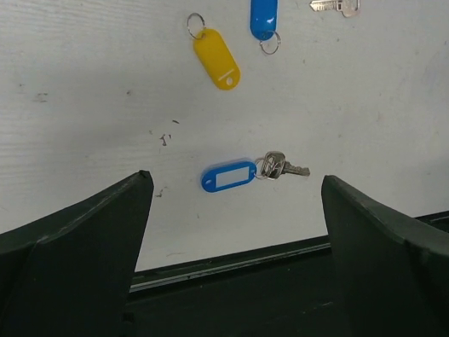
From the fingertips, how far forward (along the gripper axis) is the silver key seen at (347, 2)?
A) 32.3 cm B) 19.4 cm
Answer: B) 19.4 cm
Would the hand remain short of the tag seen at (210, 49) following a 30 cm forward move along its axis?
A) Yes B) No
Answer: B) No
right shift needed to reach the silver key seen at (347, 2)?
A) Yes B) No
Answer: A) Yes
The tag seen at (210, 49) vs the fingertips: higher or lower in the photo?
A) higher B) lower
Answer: A) higher
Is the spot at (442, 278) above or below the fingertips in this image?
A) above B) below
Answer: B) below
